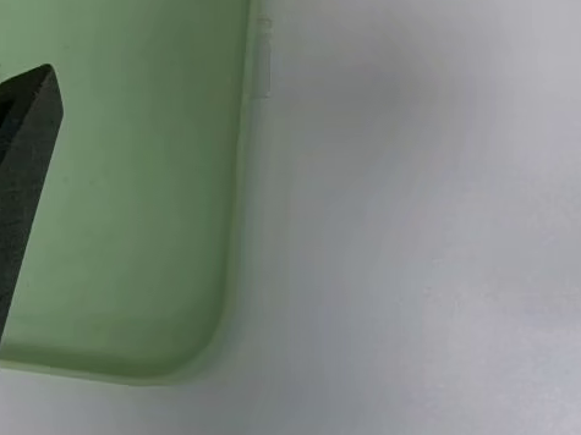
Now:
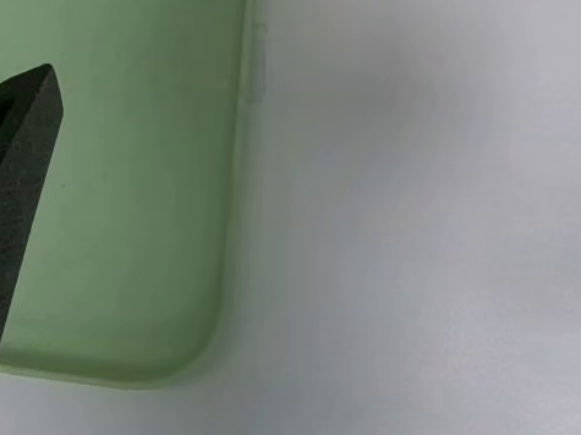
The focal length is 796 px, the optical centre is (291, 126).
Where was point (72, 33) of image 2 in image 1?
[71, 29]
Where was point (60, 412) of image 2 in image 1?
[61, 407]
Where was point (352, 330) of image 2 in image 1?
[356, 327]
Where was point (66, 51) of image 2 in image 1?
[65, 48]
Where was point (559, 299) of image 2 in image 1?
[565, 297]
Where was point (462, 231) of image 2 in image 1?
[468, 228]
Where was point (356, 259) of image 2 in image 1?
[360, 255]
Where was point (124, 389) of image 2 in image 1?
[125, 384]
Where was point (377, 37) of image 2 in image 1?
[383, 31]
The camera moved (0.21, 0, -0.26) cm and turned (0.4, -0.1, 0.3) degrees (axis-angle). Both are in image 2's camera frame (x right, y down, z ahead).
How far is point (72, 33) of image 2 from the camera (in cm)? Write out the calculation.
Same point in image 1: (71, 29)
Lens distortion: small
Without the rotation = (71, 29) rotated by (-0.4, 0.1, -0.3) degrees = (72, 36)
Parallax in y = 36 − 33 = 3 px, too small to triangulate
Depth ≈ 32.4 cm
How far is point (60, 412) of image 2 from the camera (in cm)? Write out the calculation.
Same point in image 1: (61, 407)
Lens distortion: small
Without the rotation = (61, 407) rotated by (-0.4, 0.1, -0.3) degrees = (63, 414)
Parallax in x = 63 − 60 = 3 px, too small to triangulate
Depth ≈ 30.7 cm
